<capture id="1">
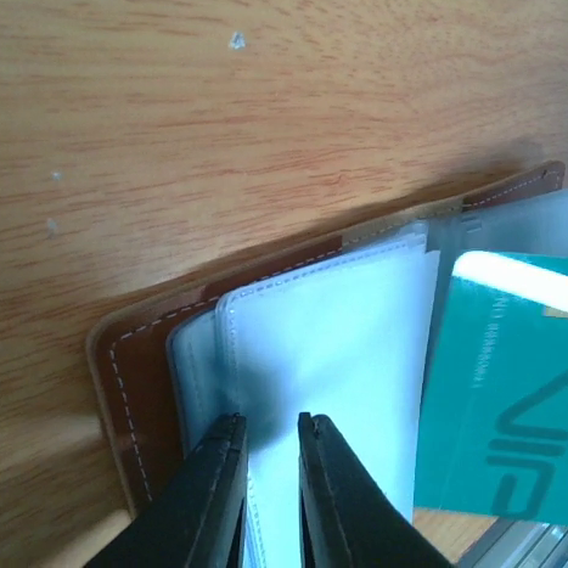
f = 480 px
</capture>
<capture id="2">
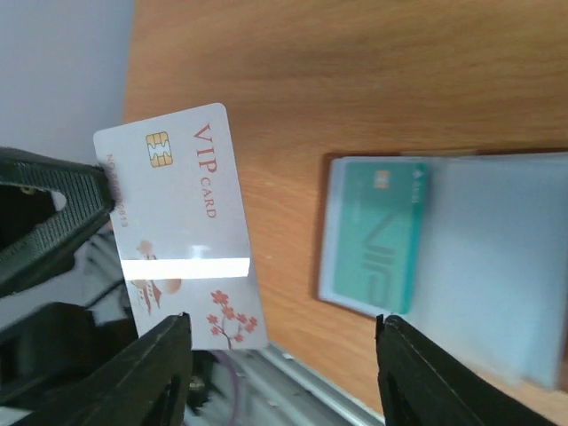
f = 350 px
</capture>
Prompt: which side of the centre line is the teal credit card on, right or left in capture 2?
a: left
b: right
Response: b: right

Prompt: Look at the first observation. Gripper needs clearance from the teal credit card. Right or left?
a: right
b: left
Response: b: left

